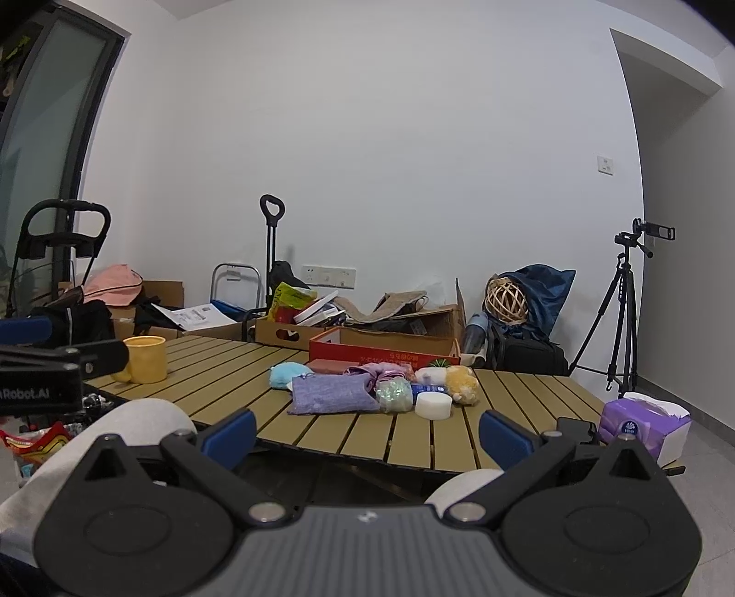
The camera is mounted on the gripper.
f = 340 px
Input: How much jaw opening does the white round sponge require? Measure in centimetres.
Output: 5.8 centimeters
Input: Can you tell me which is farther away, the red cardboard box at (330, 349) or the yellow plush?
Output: the red cardboard box
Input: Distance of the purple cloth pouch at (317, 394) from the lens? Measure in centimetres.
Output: 54.2 centimeters
